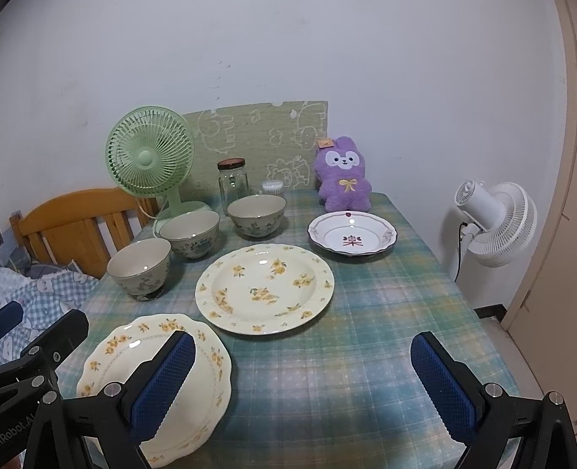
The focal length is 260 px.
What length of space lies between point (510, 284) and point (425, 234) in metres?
0.73

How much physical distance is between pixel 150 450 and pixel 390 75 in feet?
3.03

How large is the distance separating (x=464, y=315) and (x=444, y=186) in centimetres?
60.2

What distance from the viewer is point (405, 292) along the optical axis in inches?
15.02

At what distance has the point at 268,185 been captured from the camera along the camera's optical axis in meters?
0.66

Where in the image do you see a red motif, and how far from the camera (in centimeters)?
(352, 235), 54.2 centimeters

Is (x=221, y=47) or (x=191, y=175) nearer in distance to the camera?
(x=221, y=47)

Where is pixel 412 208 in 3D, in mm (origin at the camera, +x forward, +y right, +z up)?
(815, 420, 97)

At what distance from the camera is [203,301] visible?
34.8cm

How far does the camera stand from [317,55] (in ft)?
1.96

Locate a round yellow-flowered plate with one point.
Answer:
(265, 287)

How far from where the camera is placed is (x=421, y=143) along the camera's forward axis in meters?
0.71

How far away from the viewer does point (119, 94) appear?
2.019 ft

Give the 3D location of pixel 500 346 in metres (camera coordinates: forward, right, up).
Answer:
(0.929, 1.111, -0.557)

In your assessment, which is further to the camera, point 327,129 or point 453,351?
point 327,129

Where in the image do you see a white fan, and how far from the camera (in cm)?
[496,223], 59.6 cm

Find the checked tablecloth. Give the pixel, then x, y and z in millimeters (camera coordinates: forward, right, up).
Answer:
(368,329), at (326, 108, -128)

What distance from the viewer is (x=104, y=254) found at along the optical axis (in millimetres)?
872

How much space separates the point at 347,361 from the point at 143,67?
901mm

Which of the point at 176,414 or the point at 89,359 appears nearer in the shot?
the point at 176,414

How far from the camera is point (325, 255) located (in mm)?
490
